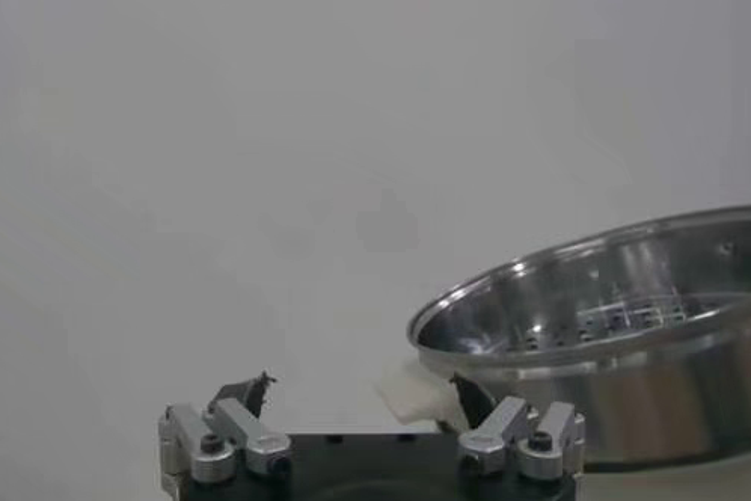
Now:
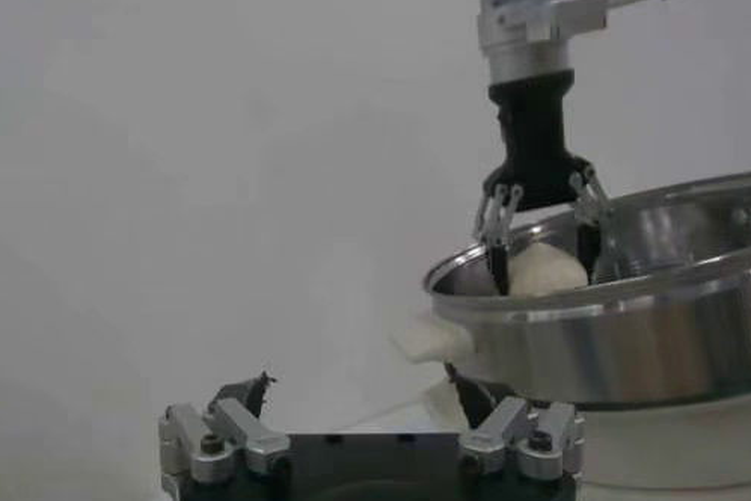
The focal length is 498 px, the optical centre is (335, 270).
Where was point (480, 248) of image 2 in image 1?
[463, 289]
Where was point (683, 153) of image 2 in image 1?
[655, 180]
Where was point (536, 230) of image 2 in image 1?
[518, 267]
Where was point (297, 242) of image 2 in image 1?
[276, 284]
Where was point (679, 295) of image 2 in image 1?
[674, 350]
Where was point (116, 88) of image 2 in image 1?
[84, 134]
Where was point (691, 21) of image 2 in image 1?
[654, 54]
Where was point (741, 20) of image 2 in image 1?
[700, 52]
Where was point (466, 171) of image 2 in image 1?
[444, 205]
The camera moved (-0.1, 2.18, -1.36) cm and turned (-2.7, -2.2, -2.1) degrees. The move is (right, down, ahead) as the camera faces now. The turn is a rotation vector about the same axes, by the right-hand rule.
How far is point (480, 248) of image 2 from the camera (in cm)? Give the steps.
In image 1: (463, 289)
Lens distortion: small
Corrected for the turn = (463, 289) rotated by (2.7, 2.2, 2.1) degrees = (483, 271)
Shift in y = 271 - 248 = 23 px
Pixels from centre = 271 - 270 = 1 px
Depth = (focal length * move down - pixels from centre * move ahead) / shift = (498 * 2.18 - 1 * (-1.36)) / 23 = (1085.64 - (-1.36)) / 23 = 1087 / 23 = 47.3 cm
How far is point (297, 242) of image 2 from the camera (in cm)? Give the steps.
In image 1: (276, 284)
Lens distortion: small
Corrected for the turn = (276, 284) rotated by (2.7, 2.2, 2.1) degrees = (295, 259)
Shift in y = 259 - 242 = 17 px
Pixels from centre = 259 - 270 = -11 px
Depth = (focal length * move down - pixels from centre * move ahead) / shift = (498 * 2.18 - (-11) * (-1.36)) / 17 = (1085.64 - 14.96) / 17 = 1070.68 / 17 = 63.0 cm
